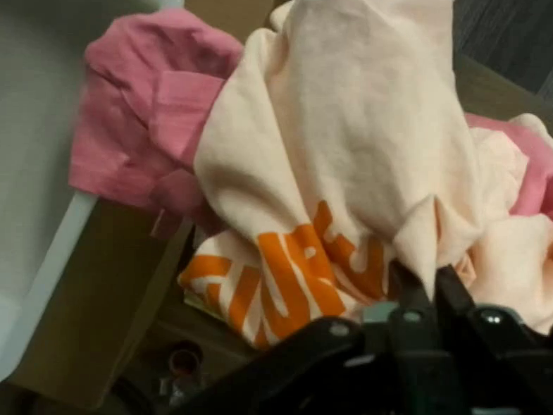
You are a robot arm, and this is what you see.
The actual distance between the point at x=187, y=394 and the point at x=58, y=184 is close to 0.476 m.
Of the two, the point at x=377, y=317 and the point at x=530, y=30, the farther is the point at x=530, y=30.
By my estimate, the point at x=187, y=394 is 0.832 m from the camera.
